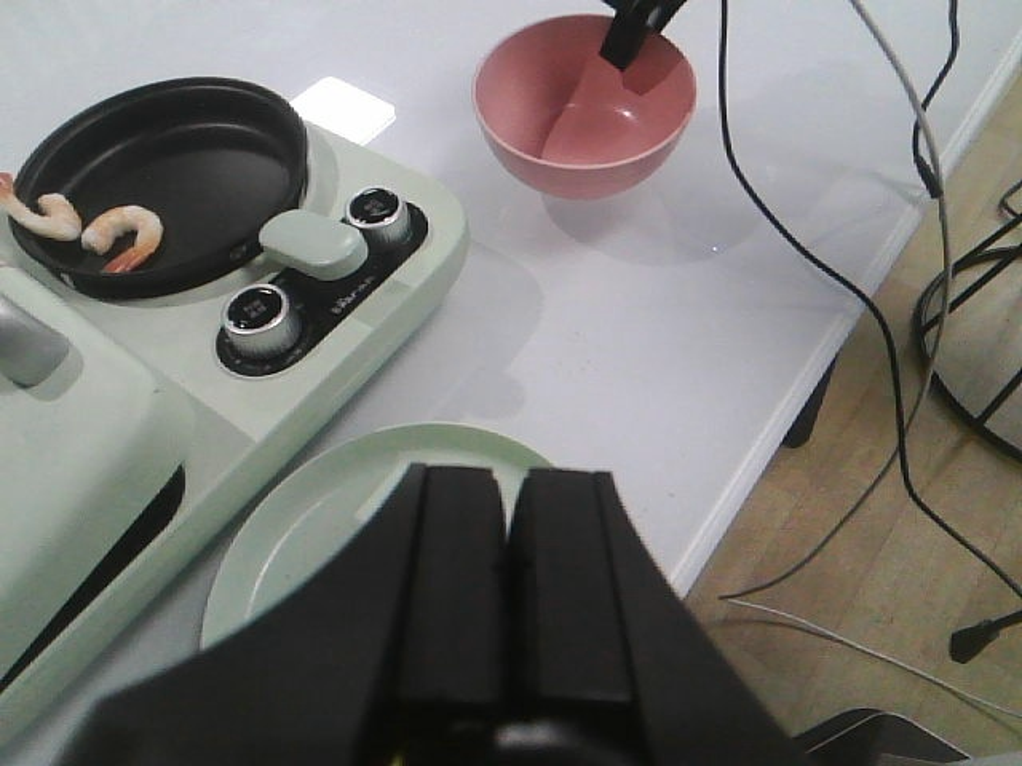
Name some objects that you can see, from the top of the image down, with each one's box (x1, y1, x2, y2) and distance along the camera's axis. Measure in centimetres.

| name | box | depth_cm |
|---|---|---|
| black frying pan | [11, 78, 308, 298] | 48.7 |
| shrimp | [0, 172, 81, 241] | 43.8 |
| shrimp | [81, 206, 163, 273] | 43.7 |
| light green plate | [201, 423, 549, 646] | 38.9 |

